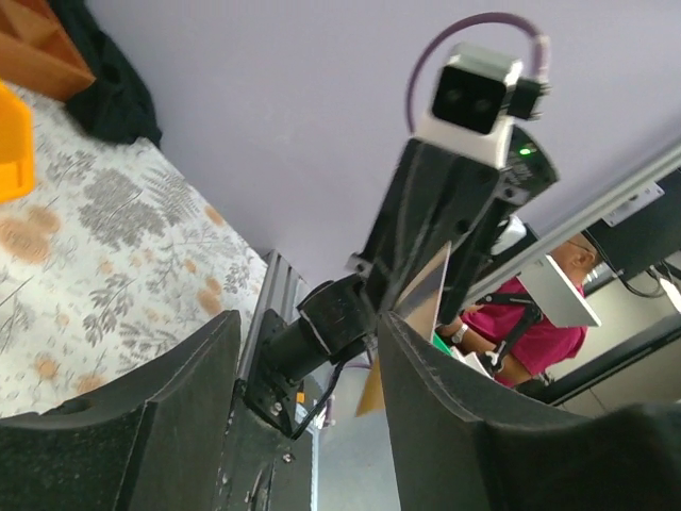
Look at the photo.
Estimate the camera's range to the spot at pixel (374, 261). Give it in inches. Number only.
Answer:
11.7
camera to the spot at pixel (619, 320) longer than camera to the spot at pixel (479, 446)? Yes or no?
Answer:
yes
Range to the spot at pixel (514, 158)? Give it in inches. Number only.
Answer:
13.5
